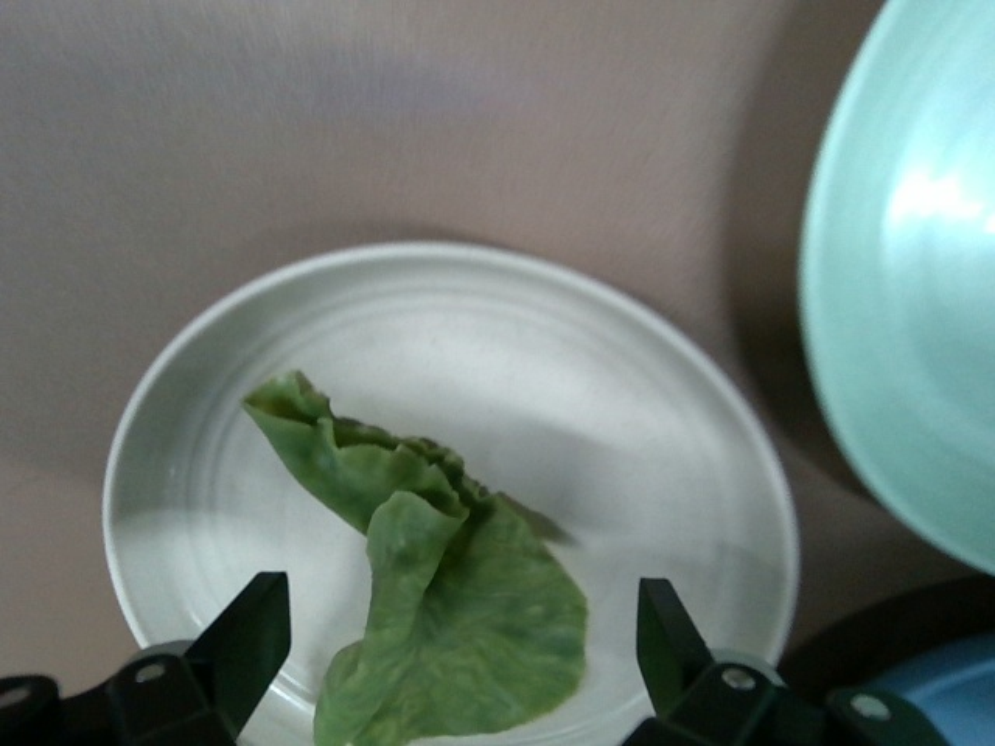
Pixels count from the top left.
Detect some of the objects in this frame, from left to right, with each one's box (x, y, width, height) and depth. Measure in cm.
- white plate: [104, 242, 694, 504], 17.0 cm
- green lettuce leaf: [244, 371, 344, 375], 18.7 cm
- mint green bowl: [801, 0, 194, 572], 14.7 cm
- blue bowl: [874, 634, 121, 112], 17.5 cm

